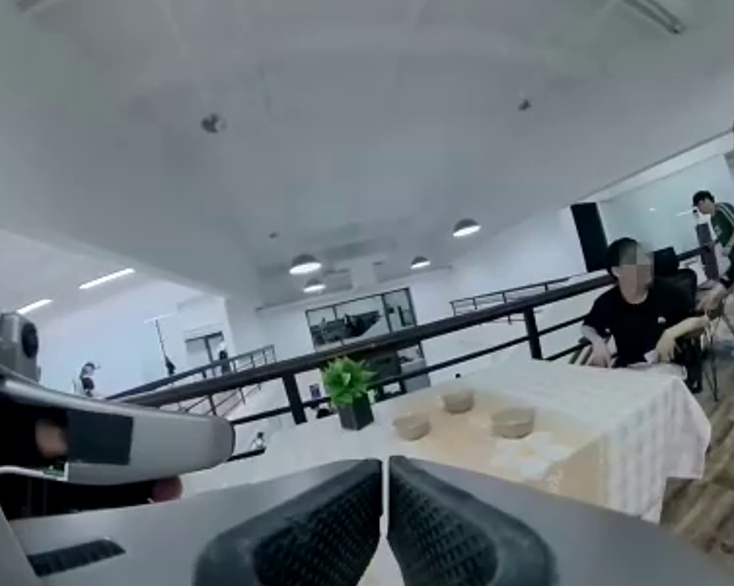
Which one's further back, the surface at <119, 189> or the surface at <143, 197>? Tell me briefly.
It would be the surface at <143, 197>.

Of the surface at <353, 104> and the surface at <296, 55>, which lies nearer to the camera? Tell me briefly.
I'd say the surface at <296, 55>.

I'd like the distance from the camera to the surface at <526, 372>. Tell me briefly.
110 cm or so.

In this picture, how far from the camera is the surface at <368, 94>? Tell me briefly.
283 cm from the camera.

